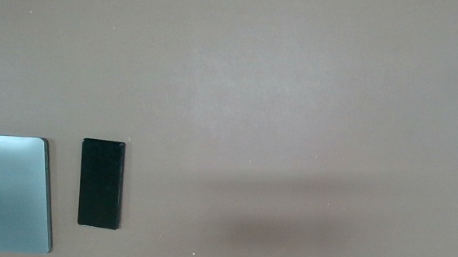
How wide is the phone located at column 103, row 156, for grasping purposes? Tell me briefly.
About 77 millimeters across.
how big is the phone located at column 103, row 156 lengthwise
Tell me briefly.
close to 155 millimeters
